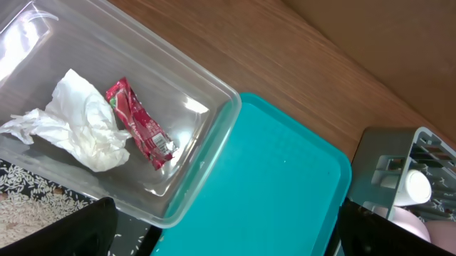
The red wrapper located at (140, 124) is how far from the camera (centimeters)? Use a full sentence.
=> Measured from the camera, the red wrapper located at (140, 124) is 32.0 centimeters away.
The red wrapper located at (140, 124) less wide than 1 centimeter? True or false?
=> false
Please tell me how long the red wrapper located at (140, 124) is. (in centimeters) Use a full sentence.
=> The physical length of the red wrapper located at (140, 124) comes to roughly 13.0 centimeters.
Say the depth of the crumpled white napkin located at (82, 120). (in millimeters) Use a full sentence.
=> The range from the camera to the crumpled white napkin located at (82, 120) is 292 millimeters.
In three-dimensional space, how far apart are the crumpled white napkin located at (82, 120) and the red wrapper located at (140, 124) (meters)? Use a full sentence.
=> The distance of the crumpled white napkin located at (82, 120) from the red wrapper located at (140, 124) is about 0.069 meters.
